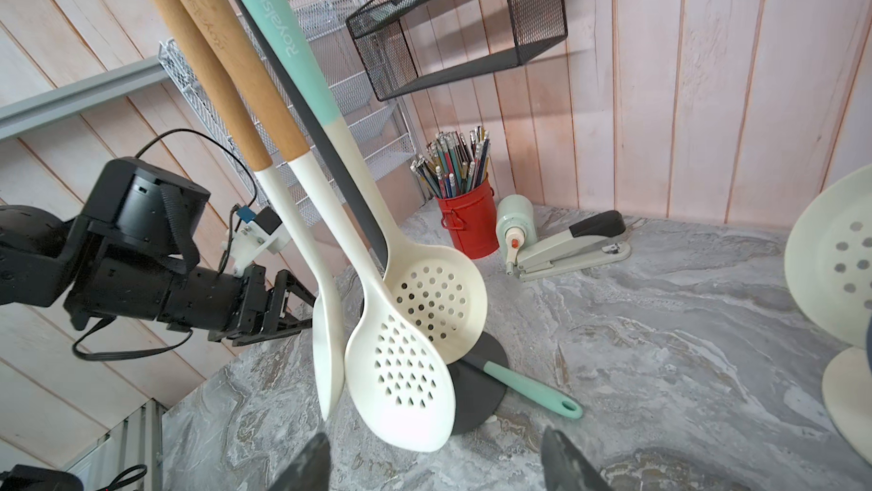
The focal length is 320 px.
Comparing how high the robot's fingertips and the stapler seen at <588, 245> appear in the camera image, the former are lower.
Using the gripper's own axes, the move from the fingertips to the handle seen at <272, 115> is 10.2 cm to the left, 7.7 cm up and 14.5 cm forward.
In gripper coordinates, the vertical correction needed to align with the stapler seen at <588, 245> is 8.5 cm down.
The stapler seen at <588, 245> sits 41.2 cm from the gripper's fingertips.
